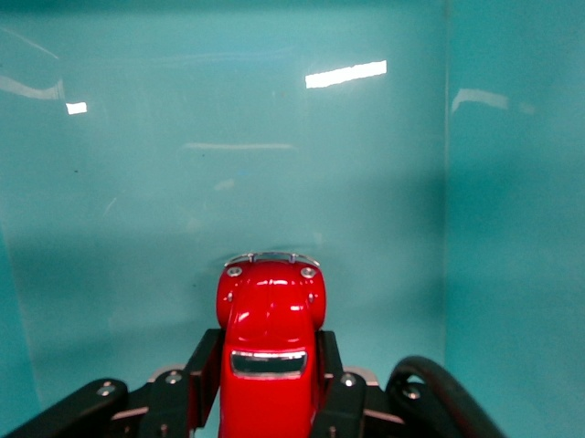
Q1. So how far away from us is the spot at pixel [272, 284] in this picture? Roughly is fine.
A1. 5 inches

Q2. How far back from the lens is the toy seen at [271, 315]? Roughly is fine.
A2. 5 inches

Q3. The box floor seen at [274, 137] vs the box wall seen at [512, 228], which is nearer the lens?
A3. The box wall

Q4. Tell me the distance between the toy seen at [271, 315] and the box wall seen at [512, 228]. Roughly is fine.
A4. 4 inches

